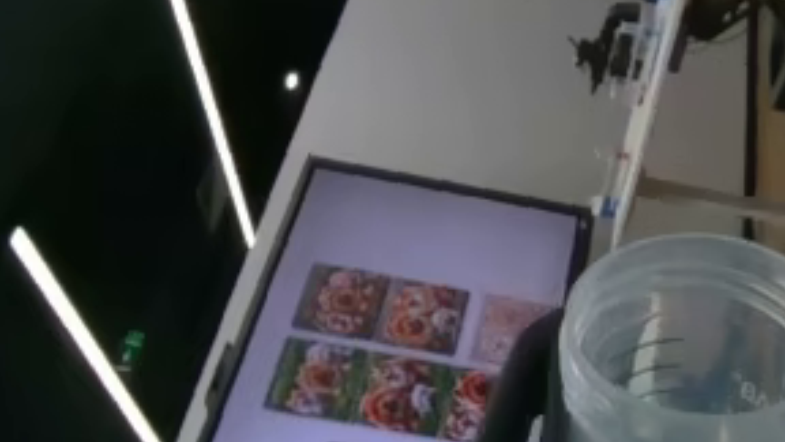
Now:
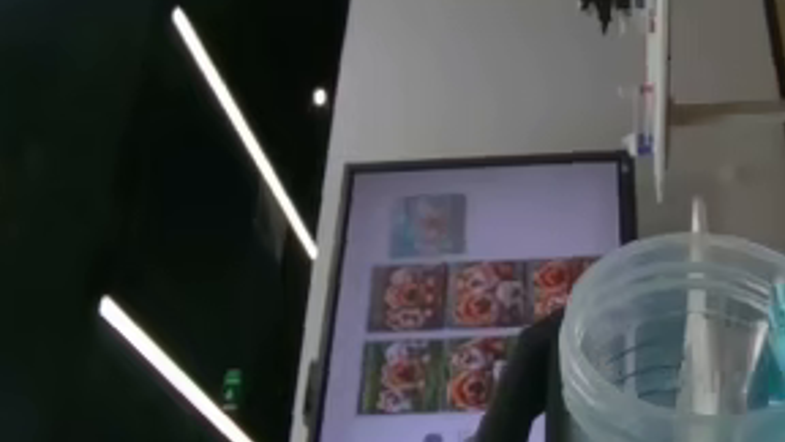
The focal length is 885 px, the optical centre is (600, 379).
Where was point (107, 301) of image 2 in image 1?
[20, 232]
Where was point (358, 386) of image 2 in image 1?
[270, 378]
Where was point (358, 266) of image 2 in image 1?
[298, 259]
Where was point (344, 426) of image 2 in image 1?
[247, 417]
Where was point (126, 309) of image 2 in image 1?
[38, 245]
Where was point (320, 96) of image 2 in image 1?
[293, 81]
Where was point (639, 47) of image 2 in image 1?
[623, 116]
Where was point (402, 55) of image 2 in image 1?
[388, 65]
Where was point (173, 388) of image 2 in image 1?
[69, 338]
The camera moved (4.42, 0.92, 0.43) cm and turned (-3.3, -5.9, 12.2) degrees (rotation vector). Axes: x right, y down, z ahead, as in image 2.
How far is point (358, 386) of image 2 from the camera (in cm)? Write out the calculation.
In image 1: (270, 378)
Lens distortion: small
Corrected for the turn = (270, 378) rotated by (3.3, 5.9, -12.2) degrees = (371, 386)
Parallax in x = 371 - 358 = 13 px
Pixels from centre = 371 - 600 = -229 px
Depth = (focal length * move right - pixels from centre * move ahead) / parallax = (885 * 4.42 - (-229) * 0.43) / 13 = (3911.7 - (-98.47)) / 13 = 4010.17 / 13 = 308.5 cm
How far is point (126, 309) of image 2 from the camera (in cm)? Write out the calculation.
In image 1: (38, 245)
Lens distortion: small
Corrected for the turn = (38, 245) rotated by (3.3, 5.9, -12.2) degrees = (135, 309)
Parallax in x = 135 - 126 = 9 px, too small to triangulate
Depth by eye: about 480.8 cm
